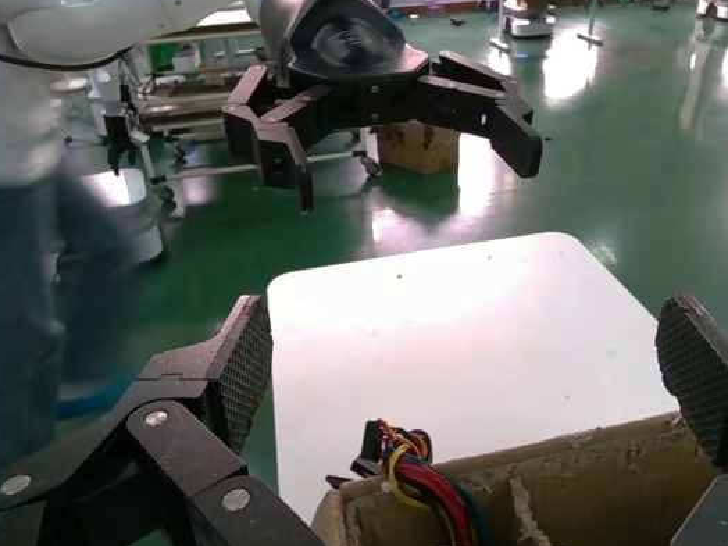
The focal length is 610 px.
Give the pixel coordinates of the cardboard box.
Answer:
(606, 453)

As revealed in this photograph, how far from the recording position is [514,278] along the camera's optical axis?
1.06m

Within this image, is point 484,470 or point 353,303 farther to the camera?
point 353,303

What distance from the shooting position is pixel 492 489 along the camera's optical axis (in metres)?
0.38

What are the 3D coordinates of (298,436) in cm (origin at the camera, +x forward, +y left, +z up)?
(79.3, 8.4, -21.3)

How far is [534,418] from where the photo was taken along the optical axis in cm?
77.4

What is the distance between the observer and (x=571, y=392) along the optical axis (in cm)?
81.0

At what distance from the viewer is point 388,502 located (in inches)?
14.46

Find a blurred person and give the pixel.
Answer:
(22, 218)

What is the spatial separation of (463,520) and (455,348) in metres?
0.57

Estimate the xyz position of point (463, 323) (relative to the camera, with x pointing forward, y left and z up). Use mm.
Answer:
(968, -161, -81)

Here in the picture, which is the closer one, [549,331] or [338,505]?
[338,505]

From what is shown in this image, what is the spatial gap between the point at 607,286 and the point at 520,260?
17.1cm

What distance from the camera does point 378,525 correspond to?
37.7 centimetres

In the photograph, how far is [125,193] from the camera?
8.745 ft

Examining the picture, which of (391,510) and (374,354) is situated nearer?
(391,510)

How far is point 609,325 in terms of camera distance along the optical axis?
0.93 metres

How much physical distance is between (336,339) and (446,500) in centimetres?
61.7

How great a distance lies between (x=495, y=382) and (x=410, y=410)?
0.13 metres
